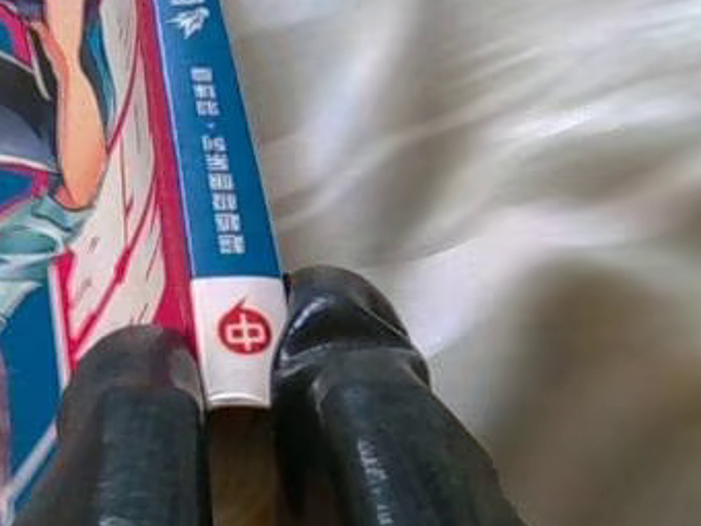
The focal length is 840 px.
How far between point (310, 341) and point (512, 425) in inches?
1.25

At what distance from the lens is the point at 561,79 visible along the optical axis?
130 millimetres

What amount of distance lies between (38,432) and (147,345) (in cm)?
5.8

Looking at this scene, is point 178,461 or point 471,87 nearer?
point 178,461

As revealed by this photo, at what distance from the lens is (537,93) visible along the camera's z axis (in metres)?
0.130

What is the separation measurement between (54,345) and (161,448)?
81 mm

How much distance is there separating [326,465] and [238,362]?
3.2 cm

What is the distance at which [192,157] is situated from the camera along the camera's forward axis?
120 millimetres

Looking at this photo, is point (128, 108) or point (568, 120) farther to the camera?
point (128, 108)

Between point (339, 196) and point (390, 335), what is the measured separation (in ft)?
0.114

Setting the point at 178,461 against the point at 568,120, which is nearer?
the point at 178,461

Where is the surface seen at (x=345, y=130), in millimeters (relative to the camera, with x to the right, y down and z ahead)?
(-1, -21, 136)

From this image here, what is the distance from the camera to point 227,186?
0.118 m

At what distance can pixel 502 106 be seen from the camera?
0.431 feet

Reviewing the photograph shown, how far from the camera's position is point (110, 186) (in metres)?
0.145

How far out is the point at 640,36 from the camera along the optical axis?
128mm

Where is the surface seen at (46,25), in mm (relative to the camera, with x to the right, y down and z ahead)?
(-64, -50, 170)

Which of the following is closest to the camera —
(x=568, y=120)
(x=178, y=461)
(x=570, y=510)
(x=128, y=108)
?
(x=178, y=461)

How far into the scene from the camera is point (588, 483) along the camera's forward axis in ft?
0.346

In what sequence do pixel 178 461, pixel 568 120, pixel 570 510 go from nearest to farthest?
pixel 178 461, pixel 570 510, pixel 568 120

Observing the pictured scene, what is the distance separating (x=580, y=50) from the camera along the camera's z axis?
5.14 inches

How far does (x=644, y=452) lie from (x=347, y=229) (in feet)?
0.165

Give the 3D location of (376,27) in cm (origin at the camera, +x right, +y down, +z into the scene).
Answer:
(0.4, -4.0, 14.6)
